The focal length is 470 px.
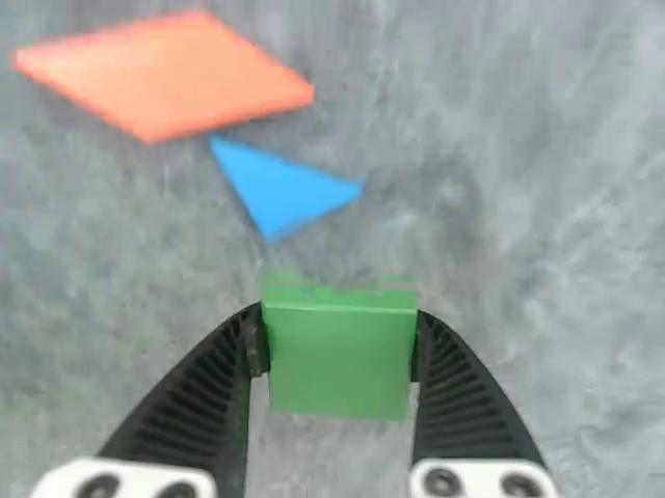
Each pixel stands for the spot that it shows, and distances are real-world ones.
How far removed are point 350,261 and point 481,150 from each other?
62 mm

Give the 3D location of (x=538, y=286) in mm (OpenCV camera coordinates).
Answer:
(92, 19, 206)

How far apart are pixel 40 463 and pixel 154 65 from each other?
0.488ft

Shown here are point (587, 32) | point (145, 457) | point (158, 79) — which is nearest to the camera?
point (145, 457)

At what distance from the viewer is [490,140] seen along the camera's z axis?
170mm

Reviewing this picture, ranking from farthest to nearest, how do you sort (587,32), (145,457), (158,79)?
(587,32) → (158,79) → (145,457)

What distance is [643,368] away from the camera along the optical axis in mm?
248

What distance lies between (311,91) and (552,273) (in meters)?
0.132

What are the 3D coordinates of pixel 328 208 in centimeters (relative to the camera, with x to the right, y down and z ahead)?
(0.1, -1.2, 15.9)

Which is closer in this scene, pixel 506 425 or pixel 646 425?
pixel 506 425

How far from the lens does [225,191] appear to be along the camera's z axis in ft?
0.498

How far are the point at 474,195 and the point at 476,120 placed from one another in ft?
0.091

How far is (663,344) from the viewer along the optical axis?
0.246m

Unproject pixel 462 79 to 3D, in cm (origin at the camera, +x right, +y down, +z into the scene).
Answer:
(4.5, -5.5, 15.8)

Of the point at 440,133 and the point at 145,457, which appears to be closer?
the point at 145,457

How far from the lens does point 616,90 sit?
0.176 meters

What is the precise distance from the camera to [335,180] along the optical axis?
0.516ft

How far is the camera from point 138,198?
146 millimetres

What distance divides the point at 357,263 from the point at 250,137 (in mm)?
61

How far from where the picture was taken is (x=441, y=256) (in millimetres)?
185

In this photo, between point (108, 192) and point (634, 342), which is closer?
point (108, 192)

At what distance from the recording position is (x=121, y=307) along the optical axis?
6.22 inches

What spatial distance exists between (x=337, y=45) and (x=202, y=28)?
0.131 feet
